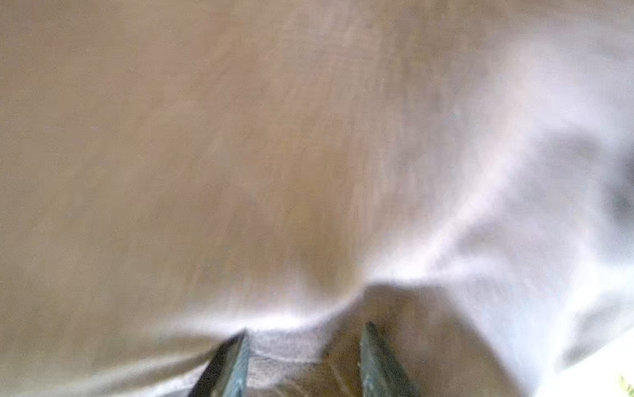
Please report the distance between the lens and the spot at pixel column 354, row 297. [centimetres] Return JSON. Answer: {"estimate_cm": 9.9}
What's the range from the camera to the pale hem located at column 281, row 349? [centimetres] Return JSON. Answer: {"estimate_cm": 9.8}
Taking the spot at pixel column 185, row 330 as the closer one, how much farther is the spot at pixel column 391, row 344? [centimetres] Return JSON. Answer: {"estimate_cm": 2.2}
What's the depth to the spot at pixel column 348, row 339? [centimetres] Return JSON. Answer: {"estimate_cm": 10.3}
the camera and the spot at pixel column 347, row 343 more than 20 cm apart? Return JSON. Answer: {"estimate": false}
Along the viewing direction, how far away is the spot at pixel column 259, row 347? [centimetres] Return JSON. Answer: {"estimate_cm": 9.6}
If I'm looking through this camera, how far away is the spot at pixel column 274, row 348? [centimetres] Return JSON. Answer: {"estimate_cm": 9.7}
